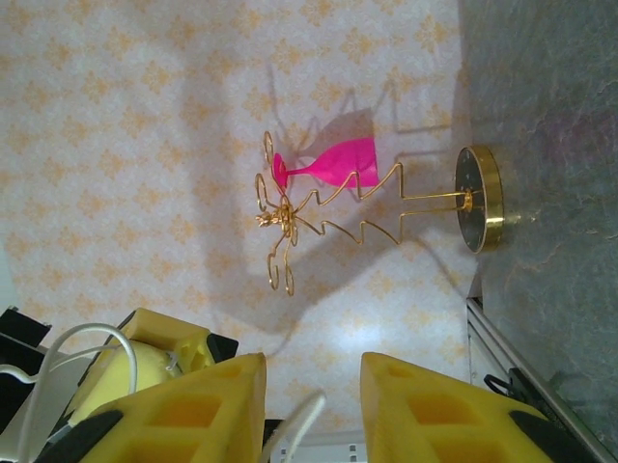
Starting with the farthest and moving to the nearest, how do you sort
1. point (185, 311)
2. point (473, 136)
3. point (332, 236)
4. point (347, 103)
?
1. point (185, 311)
2. point (332, 236)
3. point (347, 103)
4. point (473, 136)

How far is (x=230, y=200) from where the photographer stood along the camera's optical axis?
712 millimetres

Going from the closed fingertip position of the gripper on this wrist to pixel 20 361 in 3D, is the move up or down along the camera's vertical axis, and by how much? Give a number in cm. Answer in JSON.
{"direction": "down", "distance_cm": 2.9}

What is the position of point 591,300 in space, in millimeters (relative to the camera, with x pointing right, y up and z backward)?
(226, -59, -304)

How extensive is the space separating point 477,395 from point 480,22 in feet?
1.757

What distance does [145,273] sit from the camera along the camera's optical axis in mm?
758

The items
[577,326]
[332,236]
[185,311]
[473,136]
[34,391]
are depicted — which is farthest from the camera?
[185,311]

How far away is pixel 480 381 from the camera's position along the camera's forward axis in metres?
0.654

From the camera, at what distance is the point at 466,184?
0.547m

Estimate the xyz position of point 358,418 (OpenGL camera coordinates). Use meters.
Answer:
(0.093, -0.385, -0.762)

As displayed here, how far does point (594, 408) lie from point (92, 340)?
27.75 inches

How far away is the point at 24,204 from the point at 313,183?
0.593m

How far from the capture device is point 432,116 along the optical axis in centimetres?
64.9

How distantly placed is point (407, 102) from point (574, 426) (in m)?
0.508

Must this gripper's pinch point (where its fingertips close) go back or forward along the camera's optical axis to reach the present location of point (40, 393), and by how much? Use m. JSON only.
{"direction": "forward", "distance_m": 0.071}

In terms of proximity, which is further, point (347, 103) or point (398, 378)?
point (347, 103)

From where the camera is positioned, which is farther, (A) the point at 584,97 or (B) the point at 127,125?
(B) the point at 127,125

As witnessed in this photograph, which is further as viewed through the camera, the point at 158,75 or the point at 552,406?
the point at 158,75

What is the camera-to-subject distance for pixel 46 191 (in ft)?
2.461

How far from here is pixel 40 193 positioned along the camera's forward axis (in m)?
0.752

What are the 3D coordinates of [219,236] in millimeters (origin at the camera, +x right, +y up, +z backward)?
(-179, -16, -727)

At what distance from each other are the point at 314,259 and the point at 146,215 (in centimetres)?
34.0

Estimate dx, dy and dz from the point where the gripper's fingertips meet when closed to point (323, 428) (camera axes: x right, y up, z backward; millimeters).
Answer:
(20, -379, -681)

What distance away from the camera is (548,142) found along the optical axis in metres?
0.343

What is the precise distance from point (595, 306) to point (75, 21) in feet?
2.902

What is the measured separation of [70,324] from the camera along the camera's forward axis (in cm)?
79.8

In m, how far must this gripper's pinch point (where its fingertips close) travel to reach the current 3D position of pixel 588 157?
0.300
